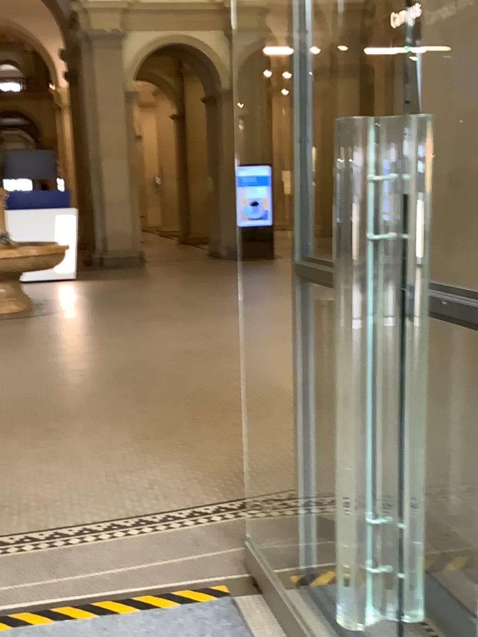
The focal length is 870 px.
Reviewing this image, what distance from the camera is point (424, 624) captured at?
2710mm

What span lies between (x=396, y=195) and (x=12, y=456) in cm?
331

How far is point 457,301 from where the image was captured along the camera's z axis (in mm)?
1824

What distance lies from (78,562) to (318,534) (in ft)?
3.12

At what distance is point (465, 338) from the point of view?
268 centimetres

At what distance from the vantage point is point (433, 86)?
109 inches

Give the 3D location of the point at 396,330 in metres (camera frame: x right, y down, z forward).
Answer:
(0.36, 0.03, 2.01)

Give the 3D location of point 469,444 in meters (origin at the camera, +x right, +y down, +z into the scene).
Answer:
(0.72, 0.39, 2.72)

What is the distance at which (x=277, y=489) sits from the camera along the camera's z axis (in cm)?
400

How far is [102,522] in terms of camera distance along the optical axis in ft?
12.2

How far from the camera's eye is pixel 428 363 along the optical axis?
272 cm

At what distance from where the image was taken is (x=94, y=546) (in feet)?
11.4

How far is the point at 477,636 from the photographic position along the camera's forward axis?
2.57 m

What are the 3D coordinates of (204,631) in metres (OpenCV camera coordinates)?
(-0.11, 1.01, 2.74)
